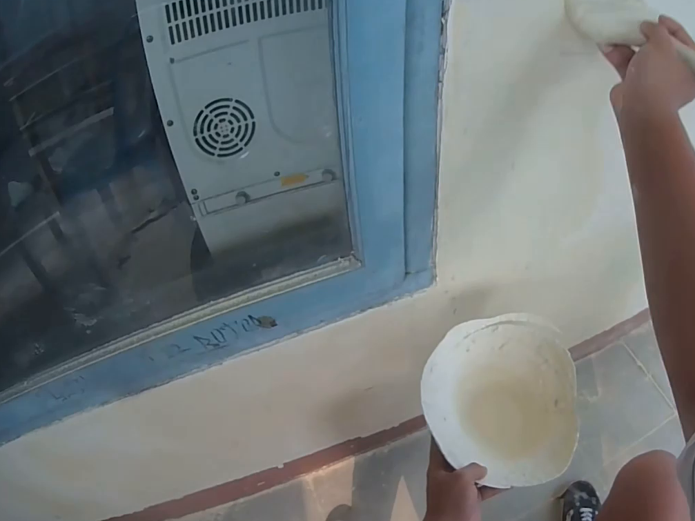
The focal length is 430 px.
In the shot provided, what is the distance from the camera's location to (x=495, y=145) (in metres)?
0.425

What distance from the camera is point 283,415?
662 mm

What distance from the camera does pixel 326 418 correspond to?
0.723 metres

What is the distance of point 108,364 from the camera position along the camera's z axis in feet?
1.453

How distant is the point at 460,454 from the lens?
43.0cm

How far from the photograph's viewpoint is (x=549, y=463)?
1.387ft

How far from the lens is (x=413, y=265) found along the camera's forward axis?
1.706 ft

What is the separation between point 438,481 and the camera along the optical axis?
0.396 m

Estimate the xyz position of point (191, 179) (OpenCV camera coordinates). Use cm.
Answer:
(-25.8, -13.0, 64.8)

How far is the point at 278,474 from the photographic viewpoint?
0.820 m

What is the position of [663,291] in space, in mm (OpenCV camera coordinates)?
(208, 17, 226)

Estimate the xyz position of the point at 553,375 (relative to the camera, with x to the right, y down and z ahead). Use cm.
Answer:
(26.6, 15.0, 49.3)
